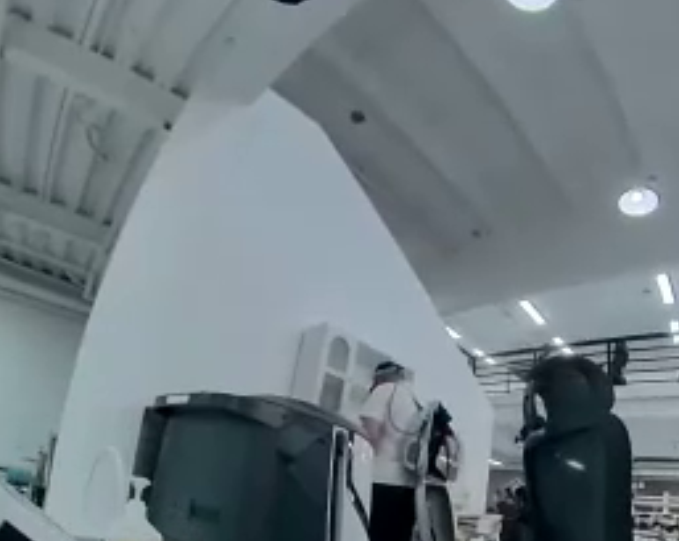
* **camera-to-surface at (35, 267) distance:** 13.2 ft
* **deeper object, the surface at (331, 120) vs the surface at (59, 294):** the surface at (331, 120)
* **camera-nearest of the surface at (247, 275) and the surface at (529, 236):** the surface at (247, 275)
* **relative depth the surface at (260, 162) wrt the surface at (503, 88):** -8.3 ft
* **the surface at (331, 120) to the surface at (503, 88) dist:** 7.7 ft
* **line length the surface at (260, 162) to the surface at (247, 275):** 2.5 ft
